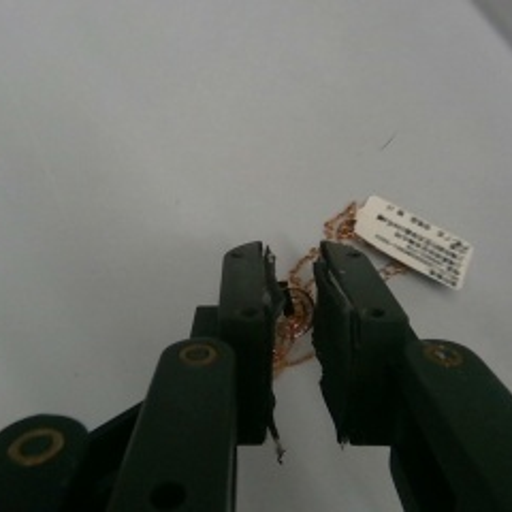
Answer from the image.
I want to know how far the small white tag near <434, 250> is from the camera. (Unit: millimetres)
120
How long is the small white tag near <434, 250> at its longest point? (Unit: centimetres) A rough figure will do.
3
